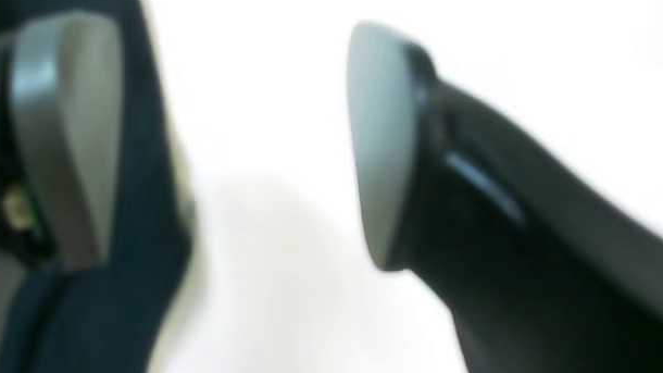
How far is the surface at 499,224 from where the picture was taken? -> Roughly 78 millimetres from the viewpoint.
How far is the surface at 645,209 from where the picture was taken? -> Roughly 180 millimetres from the viewpoint.
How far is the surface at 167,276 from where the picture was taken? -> Roughly 154 millimetres from the viewpoint.
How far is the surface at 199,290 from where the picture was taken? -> Roughly 155 millimetres from the viewpoint.
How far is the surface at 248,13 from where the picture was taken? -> Roughly 161 millimetres from the viewpoint.
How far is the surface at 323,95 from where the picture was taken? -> Roughly 164 millimetres from the viewpoint.
